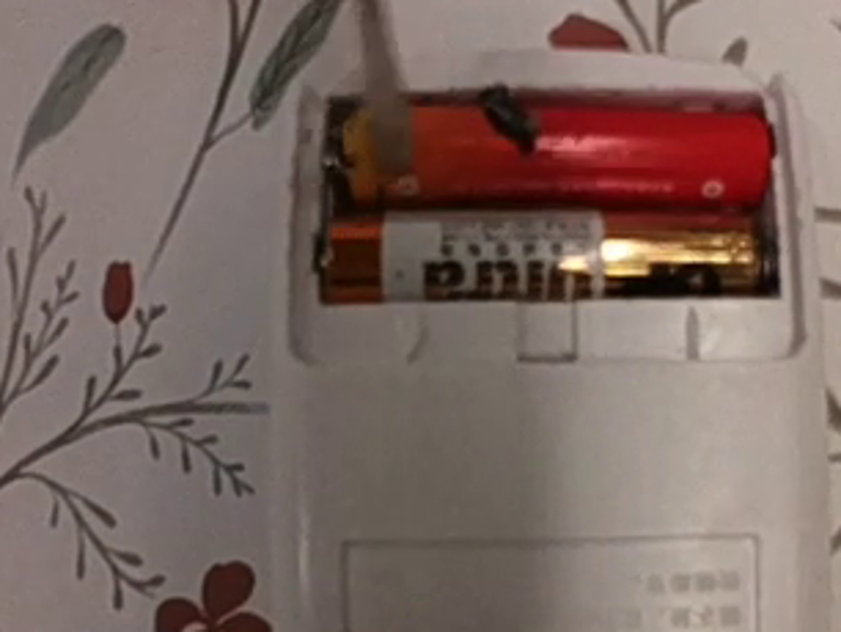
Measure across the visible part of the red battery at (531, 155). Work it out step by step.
True size ≈ 4.4 cm
Edges: (333, 155), (770, 155)
Size in pixels = 770 − 333 = 437 px
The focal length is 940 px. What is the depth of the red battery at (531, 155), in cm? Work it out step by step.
Distance = focal length × true size ÷ size in pixels = 940 × 4.4 ÷ 437 = 9.5 cm
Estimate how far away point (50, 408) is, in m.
0.12
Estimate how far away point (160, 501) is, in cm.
11.3
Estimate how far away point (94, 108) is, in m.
0.12
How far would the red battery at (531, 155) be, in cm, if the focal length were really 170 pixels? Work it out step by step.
Distance = focal length × true size ÷ size in pixels = 170 × 4.4 ÷ 437 = 1.7 cm
